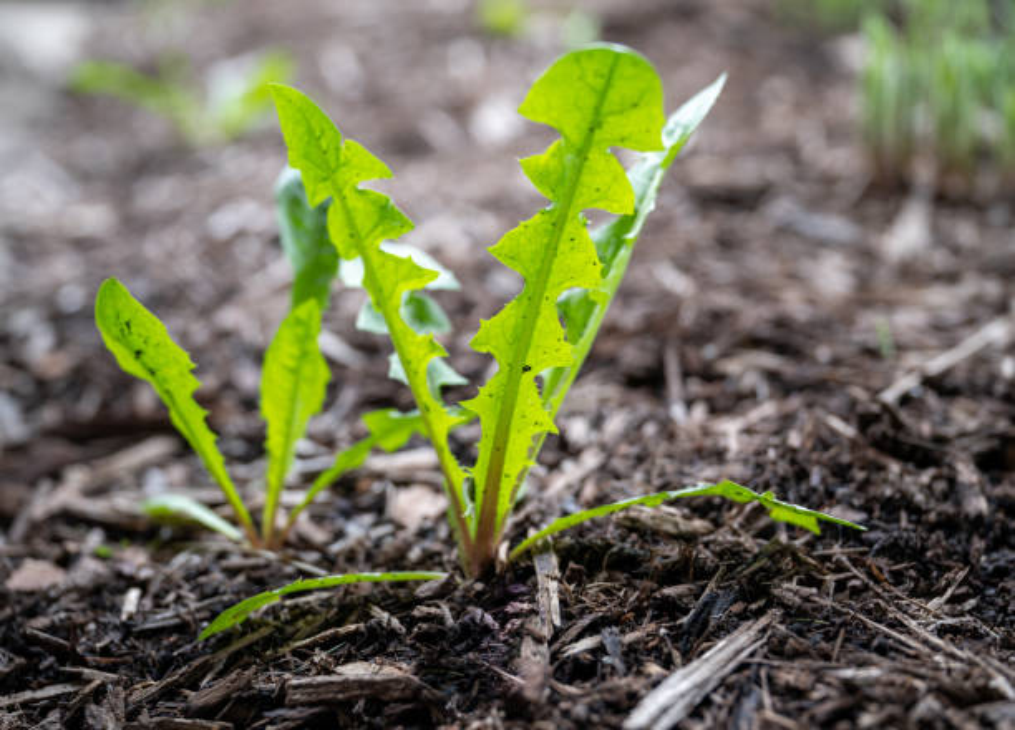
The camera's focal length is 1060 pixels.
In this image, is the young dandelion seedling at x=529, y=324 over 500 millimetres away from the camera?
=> no
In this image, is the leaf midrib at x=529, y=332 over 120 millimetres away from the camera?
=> yes
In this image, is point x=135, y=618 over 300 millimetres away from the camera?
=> no
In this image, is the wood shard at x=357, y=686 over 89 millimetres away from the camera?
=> yes
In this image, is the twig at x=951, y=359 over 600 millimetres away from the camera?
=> no
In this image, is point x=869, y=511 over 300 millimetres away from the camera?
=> no
